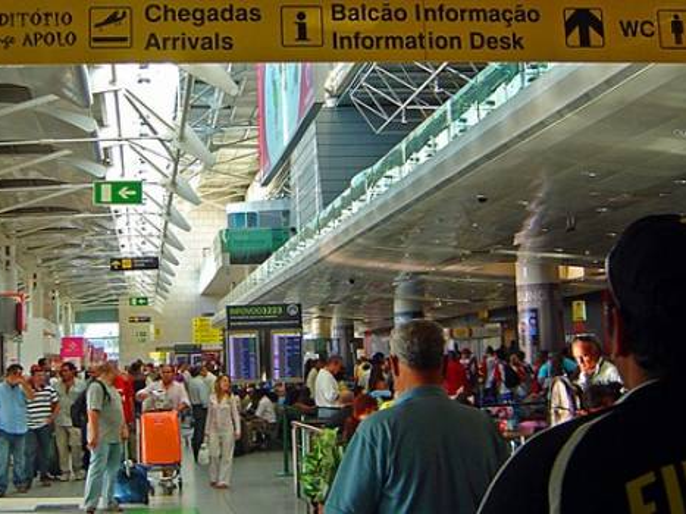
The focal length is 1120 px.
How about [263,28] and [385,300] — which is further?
[385,300]

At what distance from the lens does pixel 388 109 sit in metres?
49.5

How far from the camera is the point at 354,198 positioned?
90.5 ft

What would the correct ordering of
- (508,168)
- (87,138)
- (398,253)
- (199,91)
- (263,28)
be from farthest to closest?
1. (199,91)
2. (398,253)
3. (87,138)
4. (508,168)
5. (263,28)

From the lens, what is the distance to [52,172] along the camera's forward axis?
99.3 feet

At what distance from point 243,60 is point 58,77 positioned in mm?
10748

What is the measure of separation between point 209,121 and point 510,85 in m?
49.6

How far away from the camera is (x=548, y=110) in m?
13.8

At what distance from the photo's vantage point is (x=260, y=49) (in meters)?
6.70

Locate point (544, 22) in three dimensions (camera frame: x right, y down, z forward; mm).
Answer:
(1244, -1449, 6933)

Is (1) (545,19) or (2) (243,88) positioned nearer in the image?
(1) (545,19)

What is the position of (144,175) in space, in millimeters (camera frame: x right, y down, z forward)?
(-6638, -2729, 37461)

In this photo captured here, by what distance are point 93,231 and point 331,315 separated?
21271 mm

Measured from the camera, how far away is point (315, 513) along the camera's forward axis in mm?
8140

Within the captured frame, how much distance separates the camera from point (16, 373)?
14.8 metres

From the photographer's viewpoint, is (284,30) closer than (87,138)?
Yes

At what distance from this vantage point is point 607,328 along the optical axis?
1540 mm

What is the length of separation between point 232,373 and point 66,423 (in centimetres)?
425

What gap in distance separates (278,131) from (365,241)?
27.2 meters

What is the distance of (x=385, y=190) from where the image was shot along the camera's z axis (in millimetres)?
23443

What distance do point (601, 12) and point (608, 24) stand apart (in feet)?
0.29

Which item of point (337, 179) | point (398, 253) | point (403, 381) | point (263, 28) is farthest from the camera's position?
point (337, 179)

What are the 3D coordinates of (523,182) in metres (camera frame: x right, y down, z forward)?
(2.99, -1.23, 18.53)
